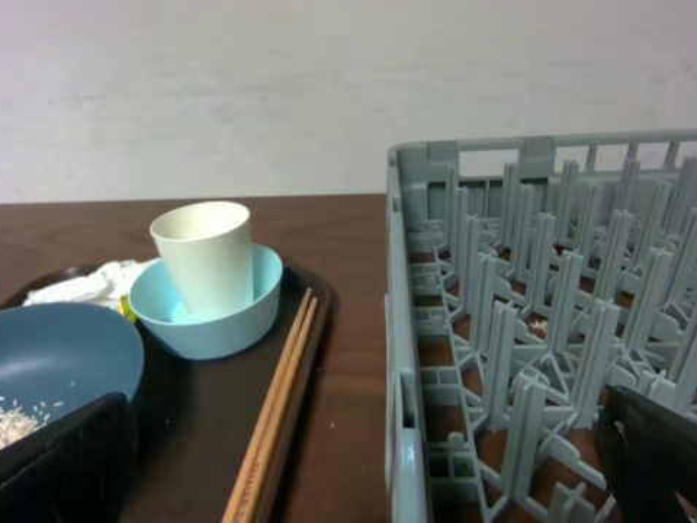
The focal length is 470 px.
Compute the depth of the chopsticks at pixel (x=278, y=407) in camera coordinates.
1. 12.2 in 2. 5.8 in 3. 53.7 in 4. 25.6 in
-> 1
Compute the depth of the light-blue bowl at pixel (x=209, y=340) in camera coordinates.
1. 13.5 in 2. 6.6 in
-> 1
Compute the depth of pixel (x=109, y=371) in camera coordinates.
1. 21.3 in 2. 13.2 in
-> 2
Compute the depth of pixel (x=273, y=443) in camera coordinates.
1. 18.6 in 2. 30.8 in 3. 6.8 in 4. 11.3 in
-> 4
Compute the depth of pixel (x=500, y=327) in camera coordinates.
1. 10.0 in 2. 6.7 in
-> 1
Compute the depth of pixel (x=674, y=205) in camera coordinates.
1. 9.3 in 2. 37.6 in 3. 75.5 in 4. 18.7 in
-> 4
